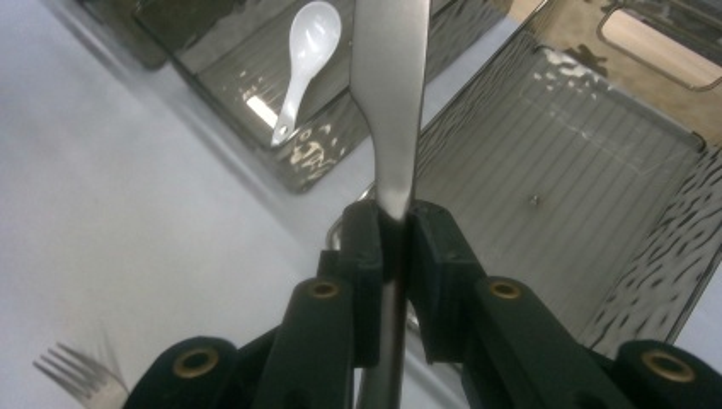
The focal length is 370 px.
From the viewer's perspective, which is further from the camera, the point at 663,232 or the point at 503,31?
the point at 503,31

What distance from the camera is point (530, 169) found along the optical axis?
279 mm

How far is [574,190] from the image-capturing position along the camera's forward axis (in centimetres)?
27.2

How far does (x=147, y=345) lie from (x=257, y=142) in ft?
0.538

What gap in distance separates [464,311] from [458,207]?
8.05 inches

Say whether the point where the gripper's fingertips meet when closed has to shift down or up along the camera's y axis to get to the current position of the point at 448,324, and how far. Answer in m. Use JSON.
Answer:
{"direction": "down", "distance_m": 0.017}

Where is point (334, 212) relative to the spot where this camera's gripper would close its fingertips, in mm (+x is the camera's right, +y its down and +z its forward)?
(-28, -1, 162)

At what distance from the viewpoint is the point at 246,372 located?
0.060 metres

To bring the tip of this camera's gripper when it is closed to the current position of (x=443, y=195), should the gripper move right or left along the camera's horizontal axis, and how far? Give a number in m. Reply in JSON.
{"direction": "right", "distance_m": 0.052}

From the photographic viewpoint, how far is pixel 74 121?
1.014 ft

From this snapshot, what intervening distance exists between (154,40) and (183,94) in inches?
3.13

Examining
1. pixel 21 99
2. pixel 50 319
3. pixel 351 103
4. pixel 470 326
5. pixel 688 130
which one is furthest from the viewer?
pixel 21 99

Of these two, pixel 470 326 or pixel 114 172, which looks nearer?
pixel 470 326

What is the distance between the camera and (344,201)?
277 millimetres

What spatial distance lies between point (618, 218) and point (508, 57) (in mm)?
140

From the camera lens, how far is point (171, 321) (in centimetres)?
25.3

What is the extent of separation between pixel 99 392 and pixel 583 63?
43.2 centimetres

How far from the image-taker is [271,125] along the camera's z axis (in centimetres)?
29.8

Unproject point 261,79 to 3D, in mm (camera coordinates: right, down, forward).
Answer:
(-84, -106, 314)

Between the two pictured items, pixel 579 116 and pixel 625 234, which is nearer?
pixel 625 234

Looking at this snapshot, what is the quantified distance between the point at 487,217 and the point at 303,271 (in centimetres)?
13.7

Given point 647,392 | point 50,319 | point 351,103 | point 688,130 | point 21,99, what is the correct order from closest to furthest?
point 647,392 < point 351,103 < point 50,319 < point 688,130 < point 21,99

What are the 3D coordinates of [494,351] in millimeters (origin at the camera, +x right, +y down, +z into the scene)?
(21, 23, 58)

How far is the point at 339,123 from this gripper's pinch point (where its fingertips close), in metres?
0.142

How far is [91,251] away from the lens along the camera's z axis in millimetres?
271

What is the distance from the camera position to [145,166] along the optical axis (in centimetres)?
29.3

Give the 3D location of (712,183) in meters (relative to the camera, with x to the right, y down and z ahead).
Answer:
(0.223, -0.014, 0.233)
